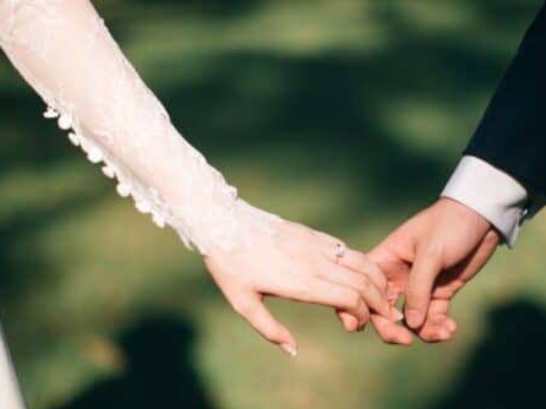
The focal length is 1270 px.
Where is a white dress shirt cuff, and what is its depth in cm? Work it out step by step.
Position in the image: (492, 196)
Edge pixels: (456, 169), (525, 219)
Apparent size = √((525 − 456)² + (219 − 169)²) = 85 px
Real size ≈ 7.3 cm
Distance from the camera = focal length × real size ÷ apparent size = 1270 × 7.3 ÷ 85 = 109.1 cm
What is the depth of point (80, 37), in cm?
92.6
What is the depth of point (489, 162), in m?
1.063
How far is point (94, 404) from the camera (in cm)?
144.6
